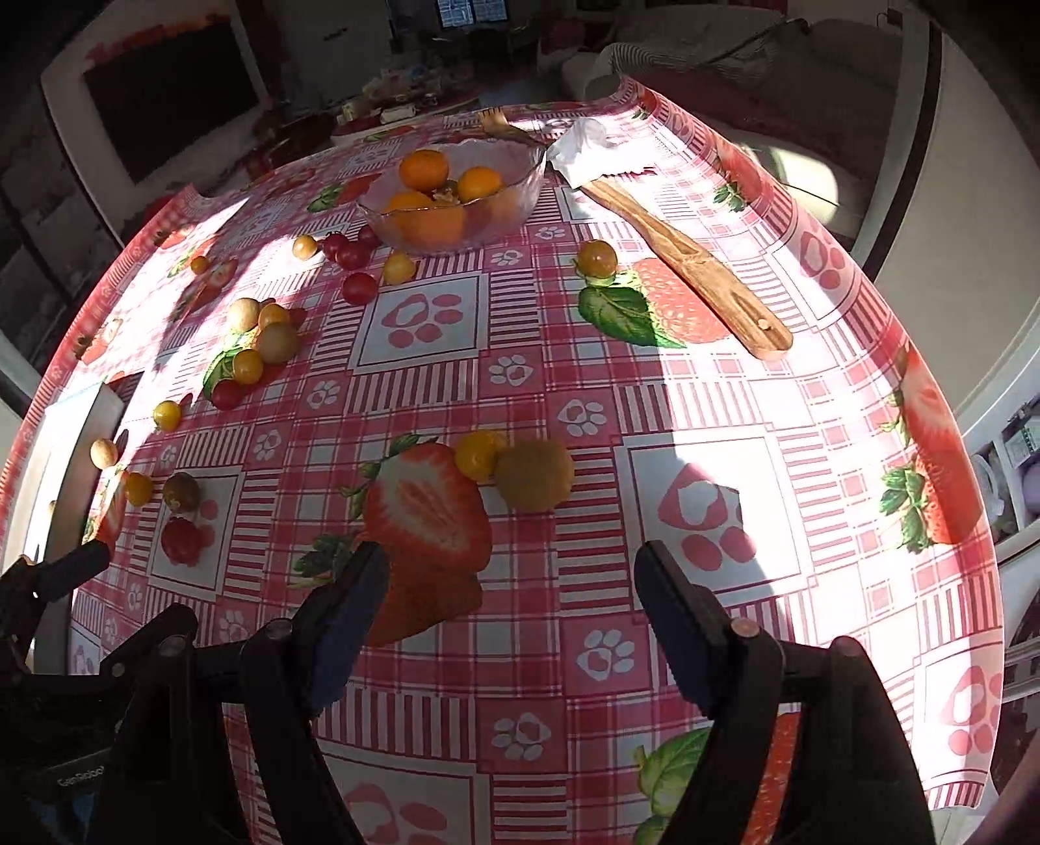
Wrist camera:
Question: Which is nearest the camera out of the yellow tomato and the wooden utensil?
Answer: yellow tomato

Question: distance from camera to the kiwi in cm? A rough figure will do.
Answer: 13

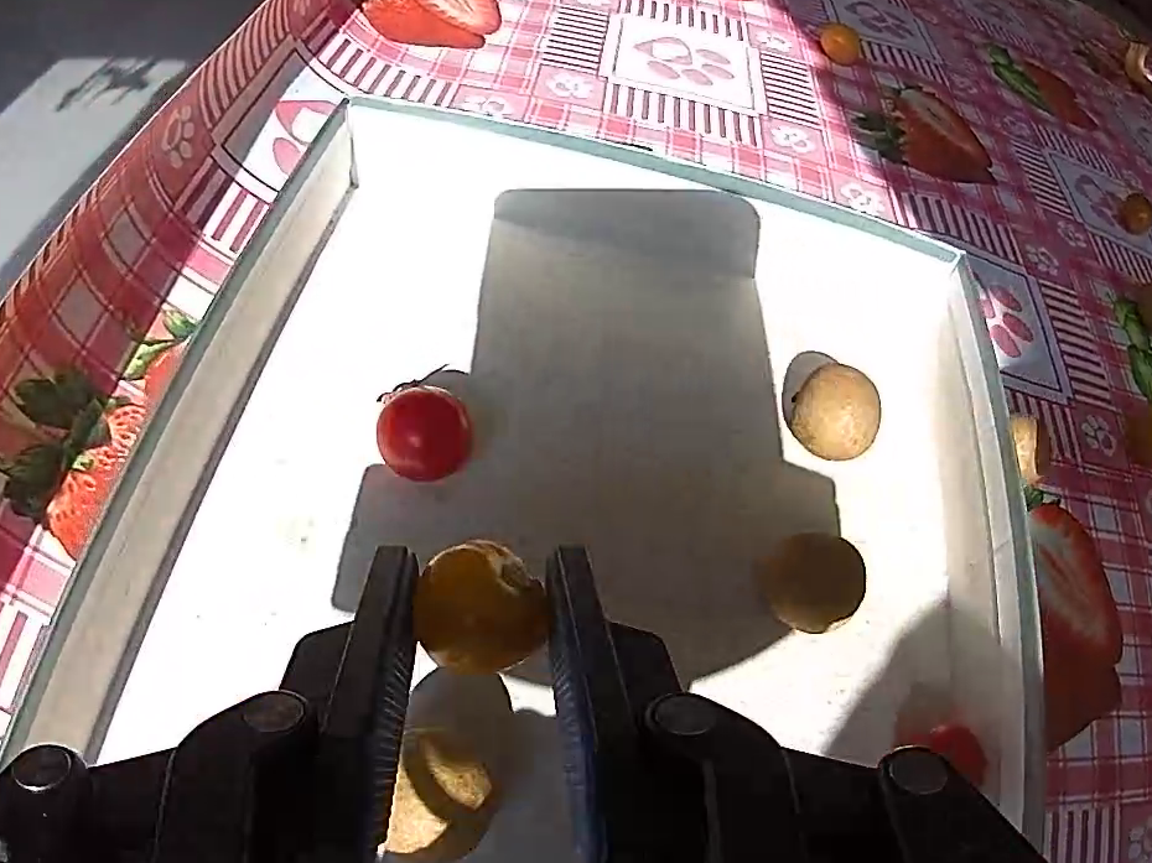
Question: Which is nearest the camera out of the yellow-orange fruit and the red cherry tomato?
Answer: yellow-orange fruit

Question: distance from camera to the white tray in cm? A rough figure will do.
Answer: 20

